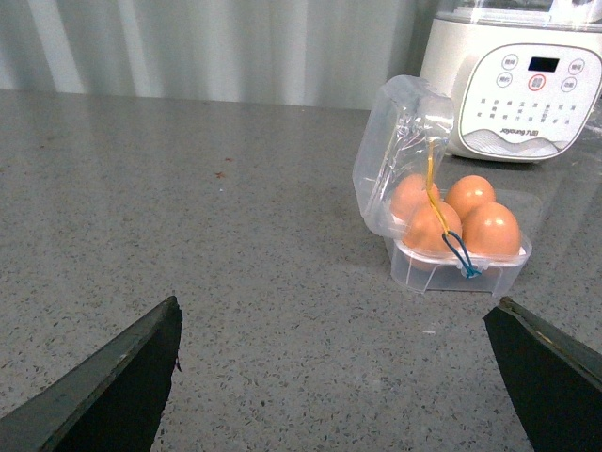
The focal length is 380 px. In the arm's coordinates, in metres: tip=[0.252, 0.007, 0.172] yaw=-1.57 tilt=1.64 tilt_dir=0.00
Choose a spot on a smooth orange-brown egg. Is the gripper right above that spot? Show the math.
Smooth orange-brown egg: pixel (492, 230)
Going straight down, the gripper lands: below the picture
Error right in the picture ~ 0.122 m
Error up in the picture ~ 0.143 m
Picture right, in the arm's axes = (cos(yaw), sin(yaw)) = (cos(-1.57), sin(-1.57)) = (0.001, -1.000)
Picture up, in the arm's axes = (-sin(yaw), cos(yaw)) = (1.000, 0.001)
Move = error right * picture right + error up * picture up = 0.122 * (0.001, -1.000) + 0.143 * (1.000, 0.001) = (0.143, -0.122) m
Target = tip + move = (0.252, 0.007) + (0.143, -0.122) = (0.395, -0.115) m
Length of the move = sqrt(0.143**2 + (-0.122)**2) = 0.188 m
Lined up (within 0.02 m)? 0.188 >= 0.02, so no
